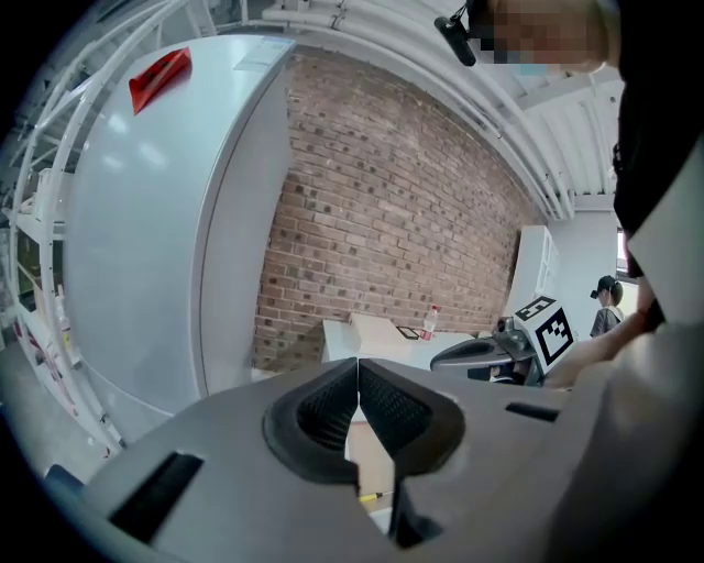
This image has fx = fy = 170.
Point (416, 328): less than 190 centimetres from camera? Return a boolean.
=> true
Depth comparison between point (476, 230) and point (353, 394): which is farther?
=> point (476, 230)
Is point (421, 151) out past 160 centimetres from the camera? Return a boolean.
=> false
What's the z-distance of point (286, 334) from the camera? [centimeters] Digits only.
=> 87.4
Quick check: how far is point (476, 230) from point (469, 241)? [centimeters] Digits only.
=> 14.3
